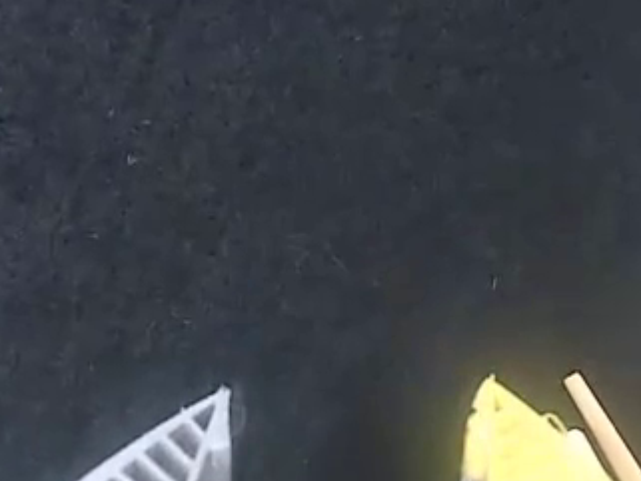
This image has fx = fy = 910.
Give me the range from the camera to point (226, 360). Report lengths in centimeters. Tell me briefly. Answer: The photo places point (226, 360) at a depth of 18.2 cm.
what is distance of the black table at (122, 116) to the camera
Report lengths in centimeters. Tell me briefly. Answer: The depth of the black table at (122, 116) is 19.1 cm.
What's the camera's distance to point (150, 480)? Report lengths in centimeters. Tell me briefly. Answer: The depth of point (150, 480) is 11.0 cm.
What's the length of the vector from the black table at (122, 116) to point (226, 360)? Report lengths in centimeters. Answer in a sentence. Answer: Between the black table at (122, 116) and point (226, 360), the distance is 5.5 cm.
